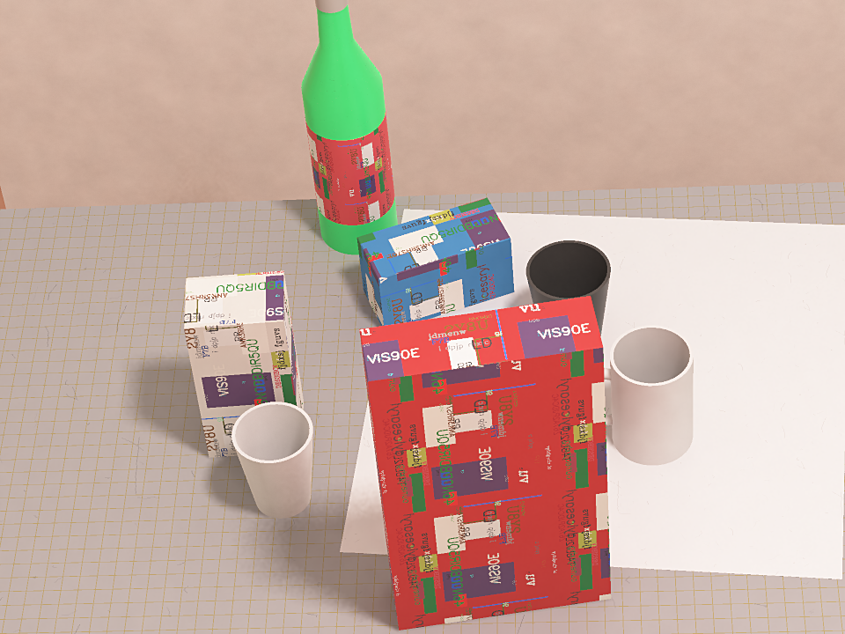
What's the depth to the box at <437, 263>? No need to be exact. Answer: The camera is separated from the box at <437, 263> by 8 feet.
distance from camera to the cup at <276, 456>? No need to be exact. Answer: The z-distance from the camera to the cup at <276, 456> is 8 feet.
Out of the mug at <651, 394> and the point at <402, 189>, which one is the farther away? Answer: Of the mug at <651, 394> and the point at <402, 189>, the more remote from the camera is the point at <402, 189>.
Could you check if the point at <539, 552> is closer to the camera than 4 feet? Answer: no
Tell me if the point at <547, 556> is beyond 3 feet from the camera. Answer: yes
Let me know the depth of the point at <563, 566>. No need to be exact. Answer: The estimated depth of the point at <563, 566> from the camera is 7 feet.
